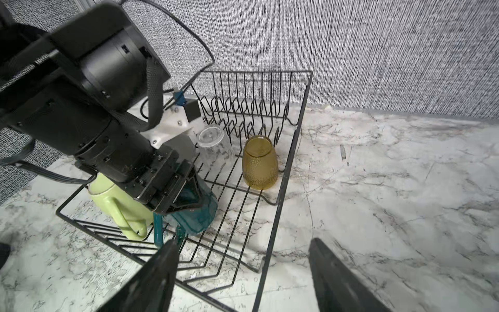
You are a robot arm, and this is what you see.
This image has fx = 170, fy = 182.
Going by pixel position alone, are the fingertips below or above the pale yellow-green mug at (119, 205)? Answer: below
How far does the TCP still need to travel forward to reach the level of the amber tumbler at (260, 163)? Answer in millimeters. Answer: 199
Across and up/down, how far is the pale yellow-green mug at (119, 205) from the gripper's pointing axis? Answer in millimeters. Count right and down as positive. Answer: (-198, 108)
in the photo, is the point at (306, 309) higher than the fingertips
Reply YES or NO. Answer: NO
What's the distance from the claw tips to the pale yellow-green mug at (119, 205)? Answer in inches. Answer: 11
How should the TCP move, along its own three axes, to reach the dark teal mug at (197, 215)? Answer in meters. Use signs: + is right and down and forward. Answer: (-0.07, 0.10, 0.13)
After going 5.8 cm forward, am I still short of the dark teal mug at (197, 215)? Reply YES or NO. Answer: YES
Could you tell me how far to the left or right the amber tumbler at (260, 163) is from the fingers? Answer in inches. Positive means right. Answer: 1
